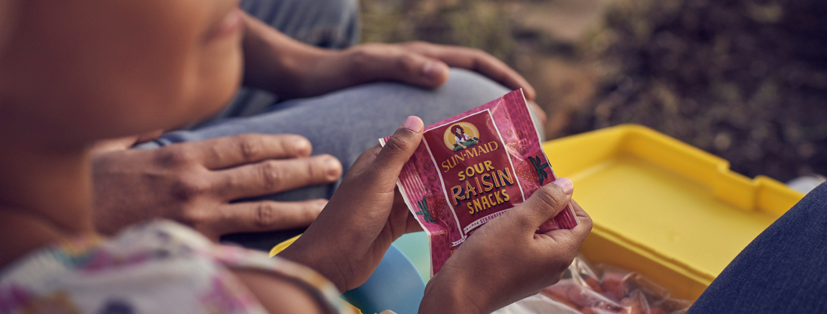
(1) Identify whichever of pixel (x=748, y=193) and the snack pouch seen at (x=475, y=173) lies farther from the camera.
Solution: pixel (x=748, y=193)
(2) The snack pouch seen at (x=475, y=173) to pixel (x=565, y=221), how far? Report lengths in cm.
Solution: approx. 6cm
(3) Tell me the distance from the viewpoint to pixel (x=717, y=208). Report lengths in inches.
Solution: approx. 20in
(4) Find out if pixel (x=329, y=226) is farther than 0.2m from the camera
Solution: yes
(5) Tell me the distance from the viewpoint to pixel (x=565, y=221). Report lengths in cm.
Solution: approx. 33cm
